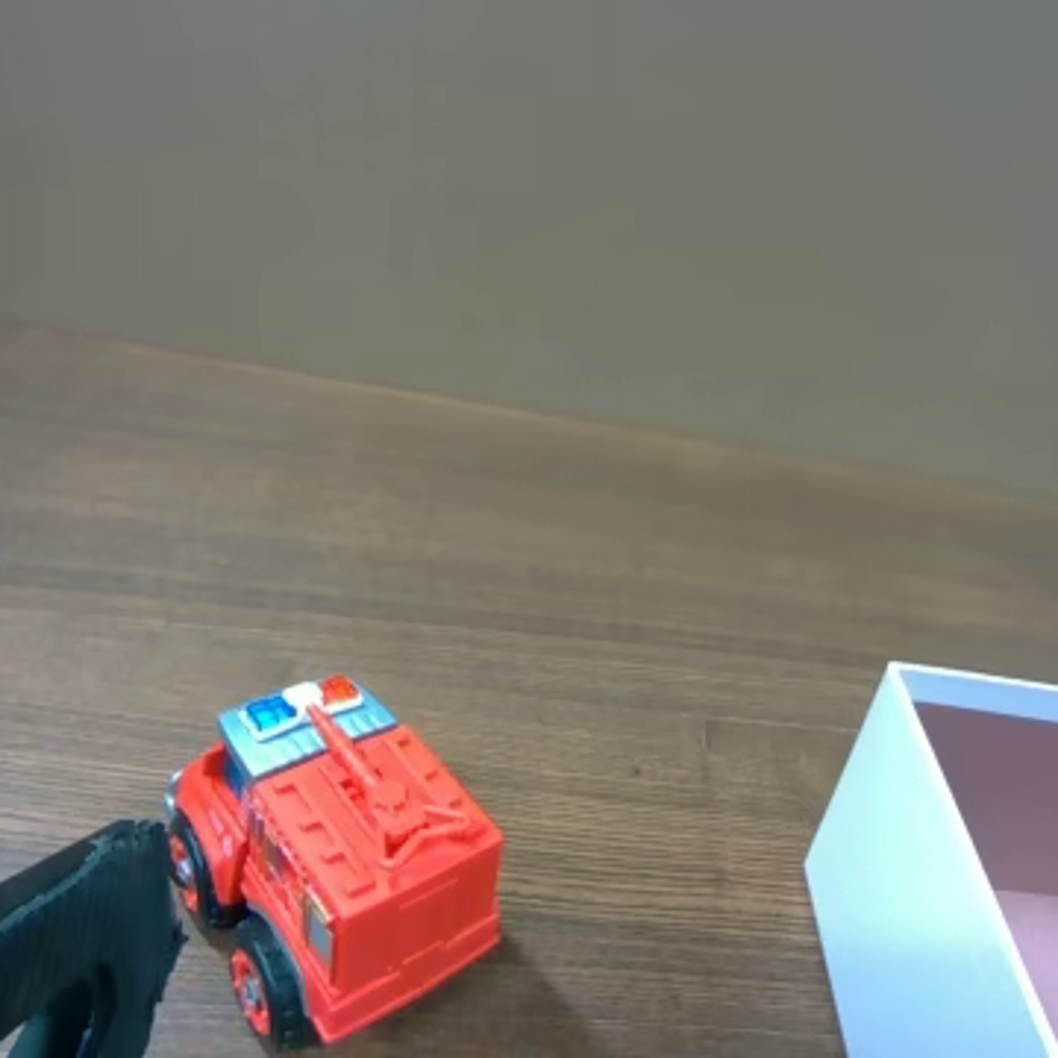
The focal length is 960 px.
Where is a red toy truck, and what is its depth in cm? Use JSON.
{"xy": [336, 847], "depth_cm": 20.0}
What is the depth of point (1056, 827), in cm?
31.6
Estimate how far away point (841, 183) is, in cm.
54.8
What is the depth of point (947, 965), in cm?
22.4
